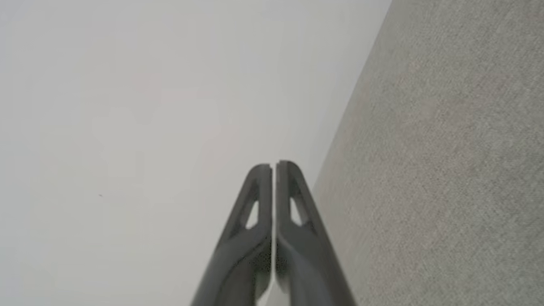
measured depth of the surface at (17,9) (mm): 457
the surface at (71,144) depth value (mm): 560
dist the surface at (47,14) to the surface at (201,6) (mm): 189
the surface at (47,14) observed depth (mm): 465
range to the surface at (367,153) (mm): 357
